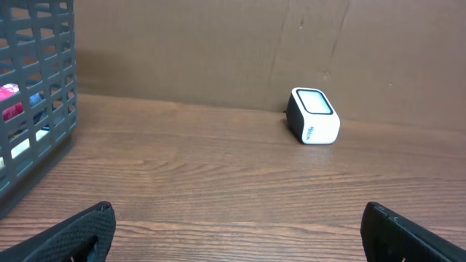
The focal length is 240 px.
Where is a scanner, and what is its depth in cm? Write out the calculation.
Location: (314, 116)
Opposite edges: (286, 116), (338, 116)
Size in the image = 338 - 286 = 52 px
True size ~ 11.5 cm
Distance = focal length * true size / size in the image = 240 * 11.5 / 52 = 53.1 cm
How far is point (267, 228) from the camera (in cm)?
30.6
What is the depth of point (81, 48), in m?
0.555
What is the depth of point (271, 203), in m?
0.347
